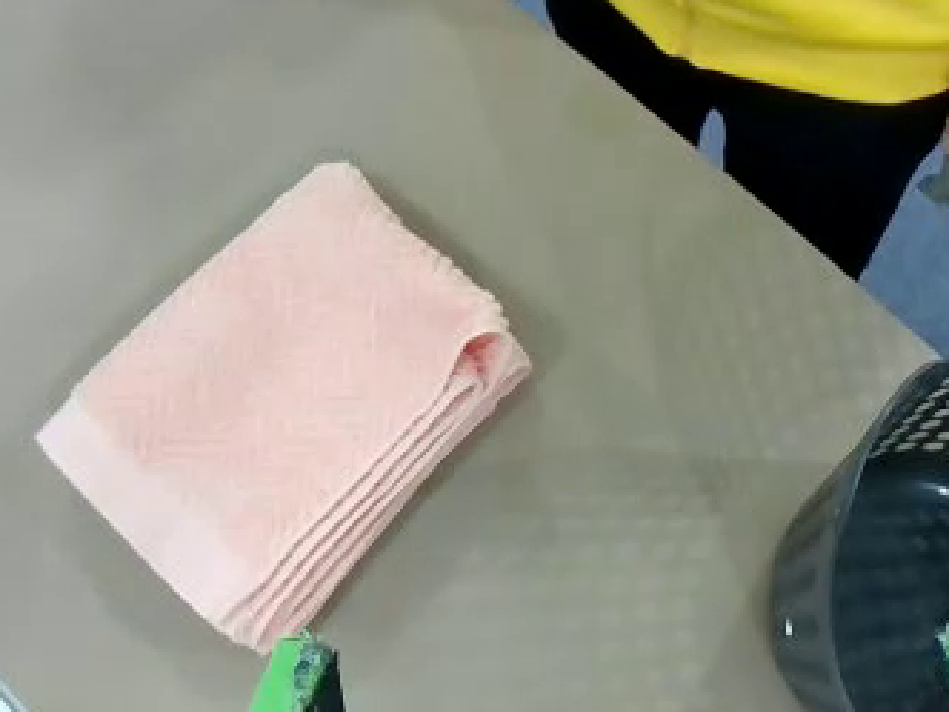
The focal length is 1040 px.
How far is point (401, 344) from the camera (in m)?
0.602
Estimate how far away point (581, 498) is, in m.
0.659
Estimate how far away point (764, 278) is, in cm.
70.8
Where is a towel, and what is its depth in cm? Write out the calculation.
Position in the image: (252, 438)
Opposite edges: (143, 554), (442, 254)
Apparent size = sqrt((442 - 143)^2 + (554 - 254)^2) = 424 px
Actual size: about 25.4 cm
Depth = focal length * actual size / apparent size = 1040 * 25.4 / 424 = 62.3 cm
